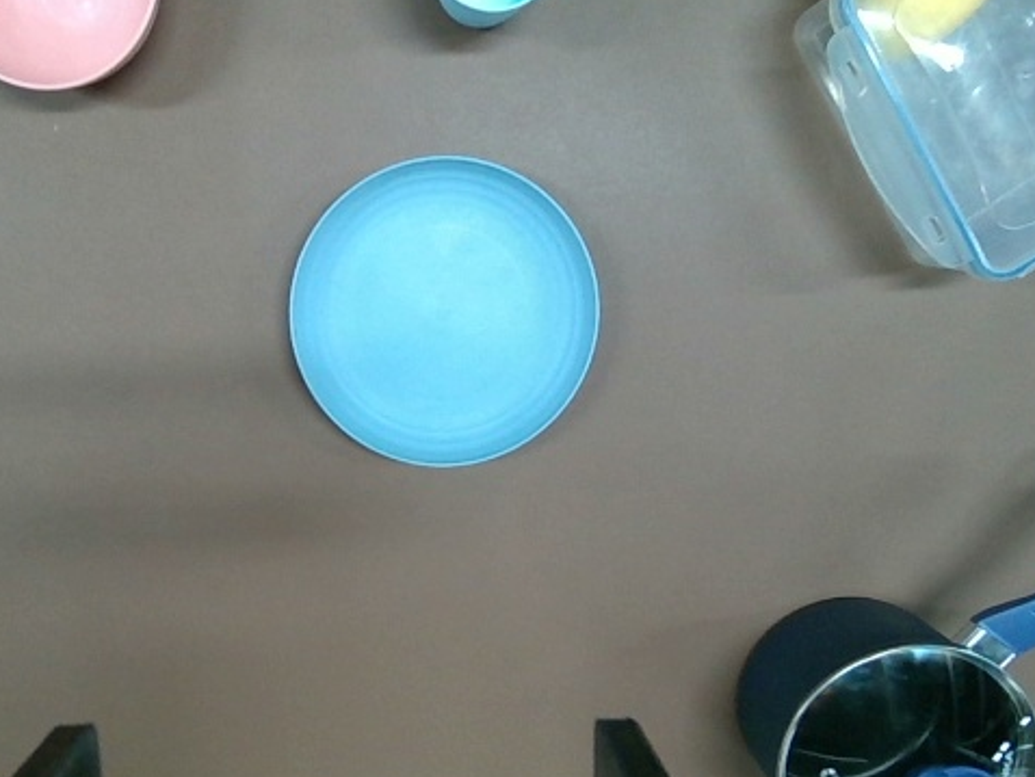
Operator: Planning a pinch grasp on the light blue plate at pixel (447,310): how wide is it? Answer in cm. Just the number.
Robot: 20.4
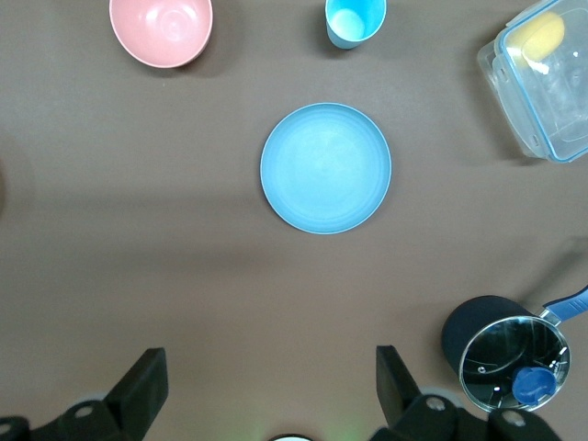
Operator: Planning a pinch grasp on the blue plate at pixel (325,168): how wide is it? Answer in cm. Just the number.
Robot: 20.3
